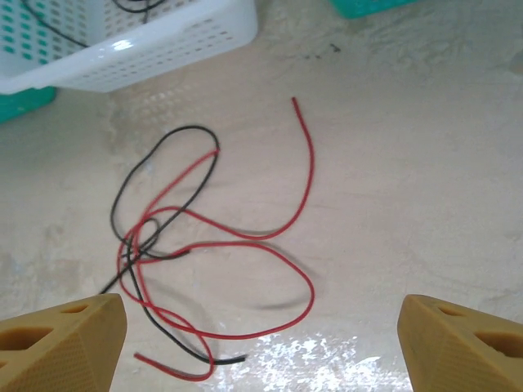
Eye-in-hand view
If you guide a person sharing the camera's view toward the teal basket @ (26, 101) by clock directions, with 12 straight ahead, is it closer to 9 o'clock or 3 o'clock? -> 9 o'clock
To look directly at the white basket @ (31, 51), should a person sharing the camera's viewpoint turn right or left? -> left
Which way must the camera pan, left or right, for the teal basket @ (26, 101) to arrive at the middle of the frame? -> left
